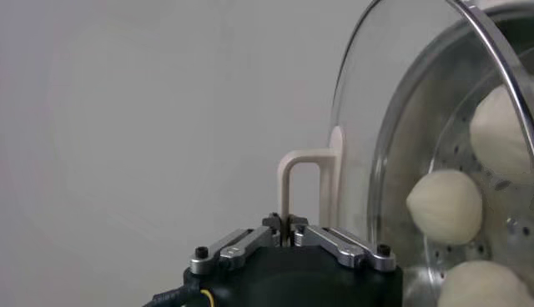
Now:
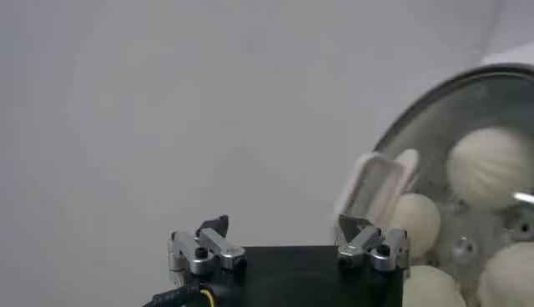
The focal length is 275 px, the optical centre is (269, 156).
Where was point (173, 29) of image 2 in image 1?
[148, 52]
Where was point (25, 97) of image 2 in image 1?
[36, 163]
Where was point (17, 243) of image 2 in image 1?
[77, 296]
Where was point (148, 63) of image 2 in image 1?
[134, 95]
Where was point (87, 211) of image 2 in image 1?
[126, 253]
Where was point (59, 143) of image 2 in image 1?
[80, 197]
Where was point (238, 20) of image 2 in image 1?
[209, 19]
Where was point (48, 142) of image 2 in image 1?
[71, 199]
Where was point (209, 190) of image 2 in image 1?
[233, 204]
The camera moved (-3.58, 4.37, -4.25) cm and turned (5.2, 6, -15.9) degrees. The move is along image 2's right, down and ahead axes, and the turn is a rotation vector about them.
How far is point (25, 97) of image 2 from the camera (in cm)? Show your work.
In image 1: (36, 163)
Lens distortion: small
With the camera's turn undone = (36, 163) rotated by (-5.2, -6, 15.9) degrees = (-13, 115)
Parallax in x = -13 - 25 = -38 px
Pixels from centre = -13 - 269 = -282 px
Depth = (focal length * move right - pixels from centre * move ahead) / parallax = (275 * (-3.58) - (-282) * (-4.25)) / (-38) = (-984.5 - 1198.5) / (-38) = -2183 / (-38) = 57.4 cm
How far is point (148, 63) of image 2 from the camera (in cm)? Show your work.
In image 1: (134, 95)
Lens distortion: small
With the camera's turn undone = (134, 95) rotated by (-5.2, -6, 15.9) degrees = (120, 78)
Parallax in x = 120 - 148 = -28 px
Pixels from centre = 120 - 269 = -149 px
Depth = (focal length * move right - pixels from centre * move ahead) / parallax = (275 * (-3.58) - (-149) * (-4.25)) / (-28) = (-984.5 - 633.25) / (-28) = -1617.75 / (-28) = 57.8 cm
